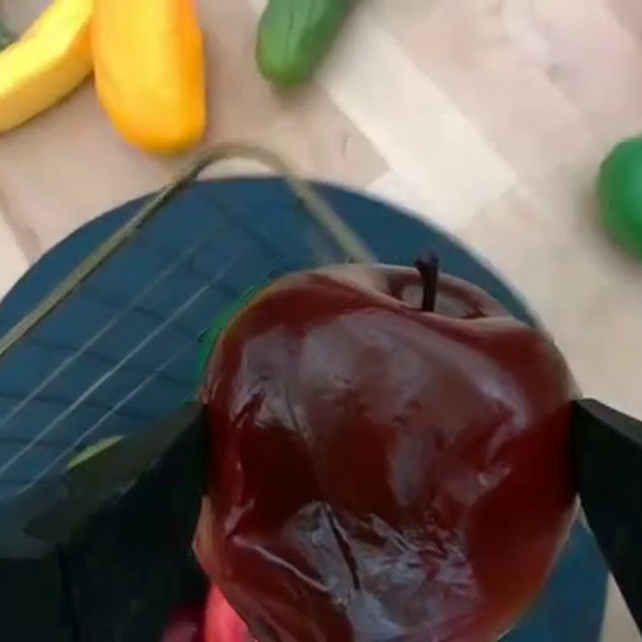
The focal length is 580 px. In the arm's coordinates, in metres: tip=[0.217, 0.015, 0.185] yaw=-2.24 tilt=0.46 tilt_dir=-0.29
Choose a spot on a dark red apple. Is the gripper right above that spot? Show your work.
Dark red apple: pixel (389, 448)
Where the gripper would land: (384, 421)
Gap right in the image ≈ 0.002 m
Gap up in the image ≈ -0.002 m
Image right, in the arm's axes = (cos(yaw), sin(yaw)) = (cos(-2.24), sin(-2.24)) = (-0.620, -0.784)
Image up, in the arm's axes = (-sin(yaw), cos(yaw)) = (0.784, -0.620)
Move = gap right × image right + gap up × image up = 0.002 × (-0.620, -0.784) + (-0.002) × (0.784, -0.620) = (-0.003, 0.000) m
Target = tip + move = (0.217, 0.015) + (-0.003, 0.000) = (0.214, 0.015) m
Distance to move = √((-0.003)² + 0.000²) = 0.003 m
Lined up (within 0.02 m)? 0.003 < 0.02, so yes
